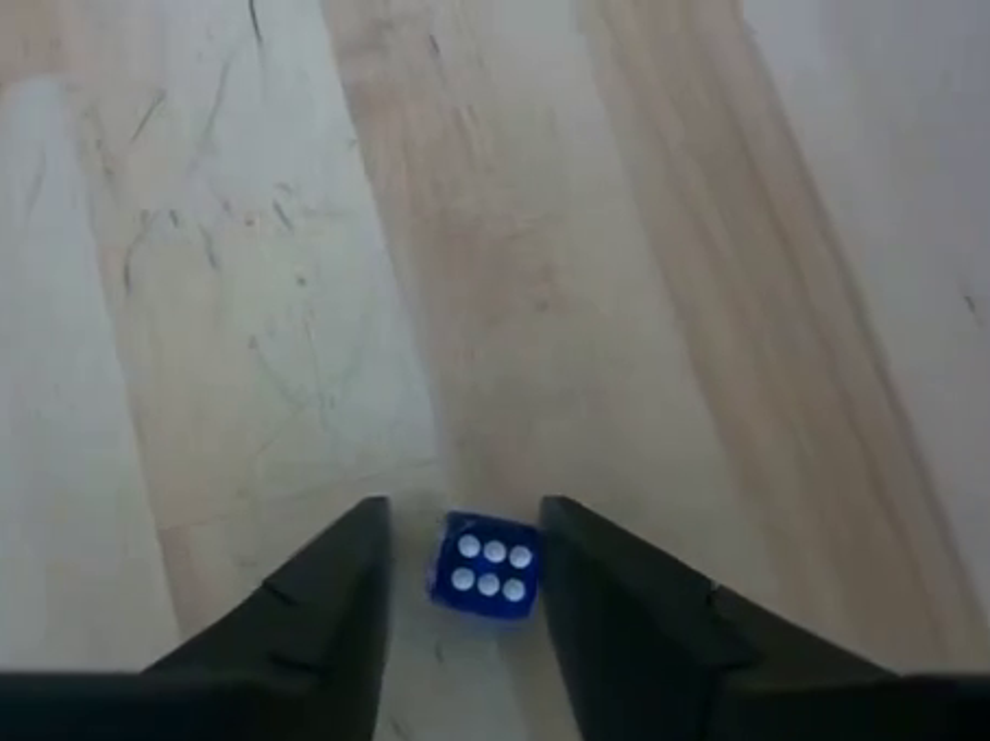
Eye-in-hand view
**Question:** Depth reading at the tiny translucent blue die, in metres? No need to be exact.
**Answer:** 0.10

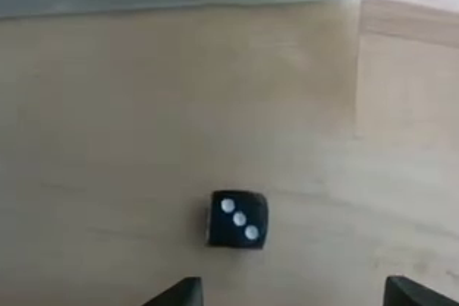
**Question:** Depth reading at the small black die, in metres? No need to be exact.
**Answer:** 0.11

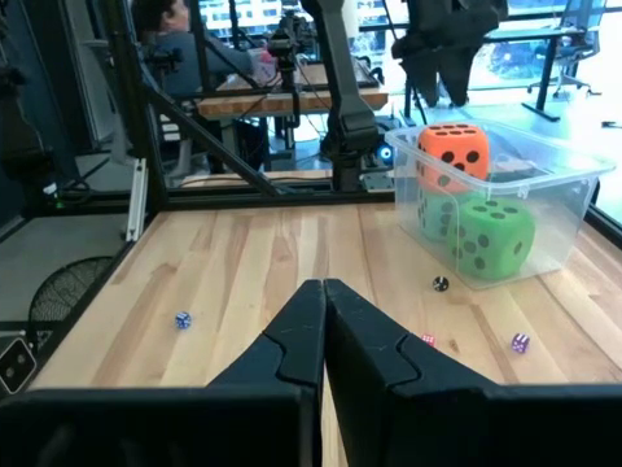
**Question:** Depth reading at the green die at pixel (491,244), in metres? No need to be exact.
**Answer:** 0.50

